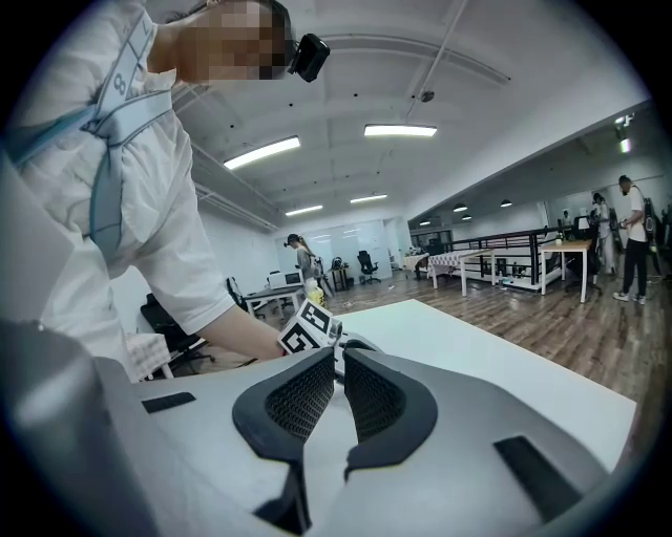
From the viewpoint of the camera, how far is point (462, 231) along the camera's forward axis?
444.8 cm

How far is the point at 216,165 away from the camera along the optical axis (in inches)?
89.08

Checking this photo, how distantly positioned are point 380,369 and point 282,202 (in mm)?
5558

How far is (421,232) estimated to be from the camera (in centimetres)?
498.5

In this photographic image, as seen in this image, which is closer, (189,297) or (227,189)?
(189,297)

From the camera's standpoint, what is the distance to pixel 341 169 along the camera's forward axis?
3.77m

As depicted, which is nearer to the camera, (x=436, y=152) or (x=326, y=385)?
(x=326, y=385)

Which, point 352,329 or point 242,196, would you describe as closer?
point 352,329

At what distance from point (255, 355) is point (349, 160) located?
4.28 metres

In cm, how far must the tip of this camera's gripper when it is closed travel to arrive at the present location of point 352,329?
54.4

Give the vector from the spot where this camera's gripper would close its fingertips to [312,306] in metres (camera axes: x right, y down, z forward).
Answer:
(-0.038, 0.017, 0.177)

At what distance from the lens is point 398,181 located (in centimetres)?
475.8

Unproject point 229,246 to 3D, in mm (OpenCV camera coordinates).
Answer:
(-2434, -485, 3184)

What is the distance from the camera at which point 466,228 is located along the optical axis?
4.28 meters

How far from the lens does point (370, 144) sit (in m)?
2.95

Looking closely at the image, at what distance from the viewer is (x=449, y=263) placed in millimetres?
2575

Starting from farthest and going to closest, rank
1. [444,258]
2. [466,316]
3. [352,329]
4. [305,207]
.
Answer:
[305,207] > [444,258] > [466,316] > [352,329]

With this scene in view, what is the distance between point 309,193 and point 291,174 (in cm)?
115.4

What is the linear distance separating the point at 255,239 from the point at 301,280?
295.4 centimetres

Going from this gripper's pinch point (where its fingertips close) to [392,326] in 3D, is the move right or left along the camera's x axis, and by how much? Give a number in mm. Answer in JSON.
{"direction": "right", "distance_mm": 218}

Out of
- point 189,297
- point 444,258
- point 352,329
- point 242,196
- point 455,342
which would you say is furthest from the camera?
point 242,196

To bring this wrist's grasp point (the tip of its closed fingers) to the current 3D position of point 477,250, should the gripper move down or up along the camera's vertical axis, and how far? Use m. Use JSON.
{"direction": "up", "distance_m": 0.415}

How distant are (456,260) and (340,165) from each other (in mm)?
3370

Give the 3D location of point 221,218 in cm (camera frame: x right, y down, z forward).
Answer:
(-256.8, -110.3, 298.2)

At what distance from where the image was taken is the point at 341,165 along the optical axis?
3.58 meters

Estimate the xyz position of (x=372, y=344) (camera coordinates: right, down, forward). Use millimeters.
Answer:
(74, 161, 313)

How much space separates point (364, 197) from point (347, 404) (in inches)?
221.37
